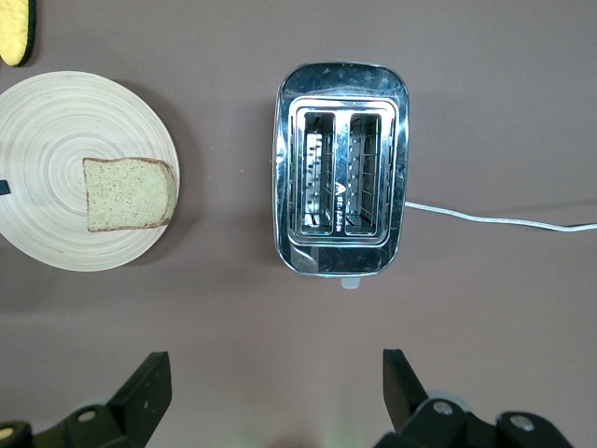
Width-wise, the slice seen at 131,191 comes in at 13.4 cm.
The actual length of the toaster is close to 24.7 cm.
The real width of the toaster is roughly 15.6 cm.
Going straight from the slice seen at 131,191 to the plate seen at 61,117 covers 15.4 cm.
